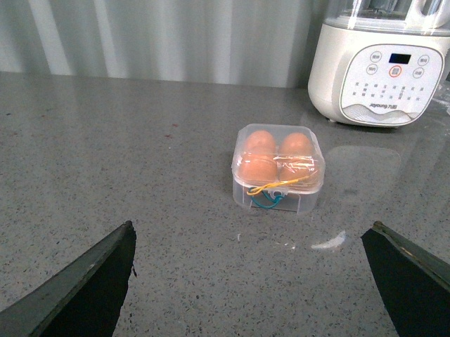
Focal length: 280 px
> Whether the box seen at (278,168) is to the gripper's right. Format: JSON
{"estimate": true}
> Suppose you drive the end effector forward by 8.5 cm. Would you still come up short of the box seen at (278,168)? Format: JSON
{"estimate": true}
